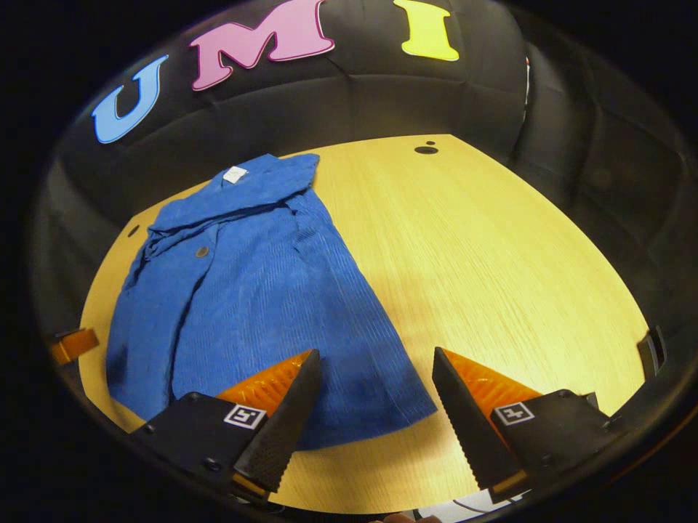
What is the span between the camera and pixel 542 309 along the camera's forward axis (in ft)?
0.540

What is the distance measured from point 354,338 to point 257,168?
0.509m

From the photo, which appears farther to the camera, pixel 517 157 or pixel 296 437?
pixel 517 157

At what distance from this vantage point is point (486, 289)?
0.197 m

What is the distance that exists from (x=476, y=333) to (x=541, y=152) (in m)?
0.749

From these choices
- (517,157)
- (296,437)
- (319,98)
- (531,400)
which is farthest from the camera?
(517,157)

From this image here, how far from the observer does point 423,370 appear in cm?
15.9

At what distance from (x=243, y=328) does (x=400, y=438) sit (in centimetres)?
17.8

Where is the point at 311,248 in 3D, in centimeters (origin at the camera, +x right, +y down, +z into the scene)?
(-4.2, -1.6, 25.9)

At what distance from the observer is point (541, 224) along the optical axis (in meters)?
0.241

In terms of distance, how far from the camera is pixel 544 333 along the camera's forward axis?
0.486 feet

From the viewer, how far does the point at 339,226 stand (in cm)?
30.1

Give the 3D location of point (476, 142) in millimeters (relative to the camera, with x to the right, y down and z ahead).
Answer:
(387, -431, 556)

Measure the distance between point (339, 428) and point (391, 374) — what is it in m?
0.063

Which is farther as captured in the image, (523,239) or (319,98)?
(319,98)

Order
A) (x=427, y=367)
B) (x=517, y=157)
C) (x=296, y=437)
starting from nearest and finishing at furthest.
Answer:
(x=296, y=437) → (x=427, y=367) → (x=517, y=157)

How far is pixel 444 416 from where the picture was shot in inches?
4.98

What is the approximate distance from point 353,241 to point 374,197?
107 mm

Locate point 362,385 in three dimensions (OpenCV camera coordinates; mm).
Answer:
(8, 105, 151)

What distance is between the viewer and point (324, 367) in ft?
0.542

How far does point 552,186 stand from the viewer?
1.653ft

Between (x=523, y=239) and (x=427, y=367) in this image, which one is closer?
(x=427, y=367)

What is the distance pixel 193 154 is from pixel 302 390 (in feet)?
2.367
